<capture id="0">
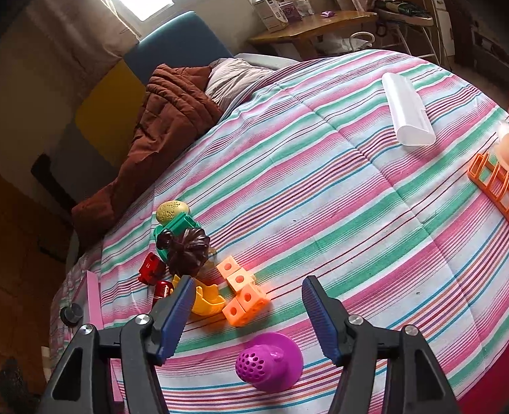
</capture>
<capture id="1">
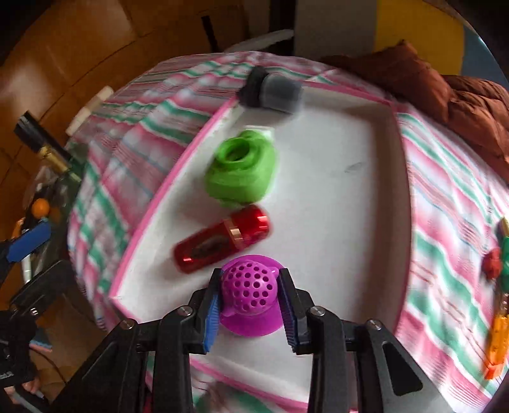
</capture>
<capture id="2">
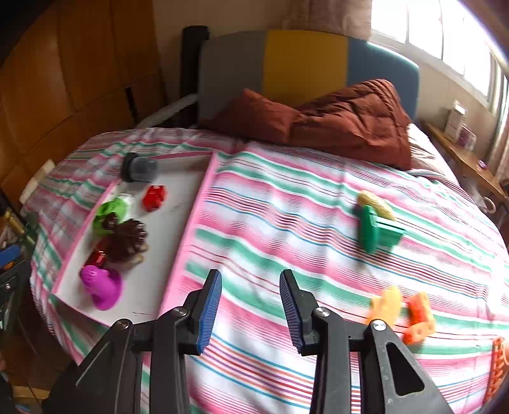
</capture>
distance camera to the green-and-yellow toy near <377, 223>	0.213 metres
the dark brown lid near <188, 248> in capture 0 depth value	0.214 metres
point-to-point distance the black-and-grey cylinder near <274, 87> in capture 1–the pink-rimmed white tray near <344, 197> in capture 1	0.140 metres
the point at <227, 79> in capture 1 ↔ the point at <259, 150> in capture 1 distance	0.273 metres
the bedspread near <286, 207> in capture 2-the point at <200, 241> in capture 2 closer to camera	the point at <200, 241> in capture 2
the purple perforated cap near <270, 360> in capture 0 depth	0.116 metres
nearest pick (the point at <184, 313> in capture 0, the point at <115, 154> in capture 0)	the point at <184, 313> in capture 0
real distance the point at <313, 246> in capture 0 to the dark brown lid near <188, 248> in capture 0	0.134 metres
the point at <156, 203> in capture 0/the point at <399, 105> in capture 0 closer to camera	the point at <399, 105> in capture 0
